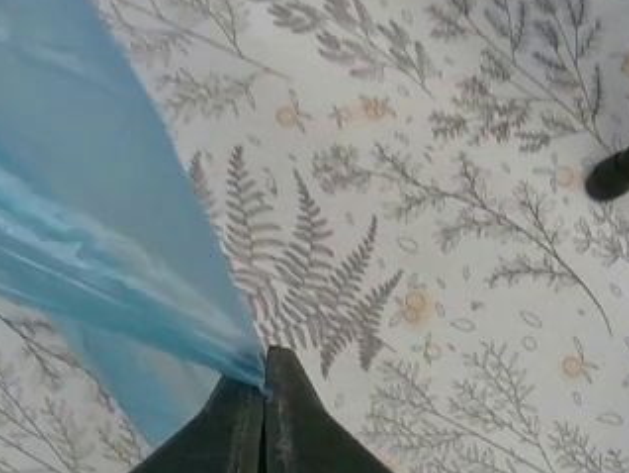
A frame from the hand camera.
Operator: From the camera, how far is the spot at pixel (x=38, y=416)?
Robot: 0.345 m
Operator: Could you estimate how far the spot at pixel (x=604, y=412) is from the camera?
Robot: 0.362 m
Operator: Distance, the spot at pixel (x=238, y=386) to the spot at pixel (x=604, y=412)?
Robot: 0.288 m
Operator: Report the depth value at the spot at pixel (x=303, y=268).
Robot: 0.363 m
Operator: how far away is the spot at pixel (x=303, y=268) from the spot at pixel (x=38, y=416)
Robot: 0.139 m
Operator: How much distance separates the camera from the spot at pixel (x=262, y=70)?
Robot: 0.376 m
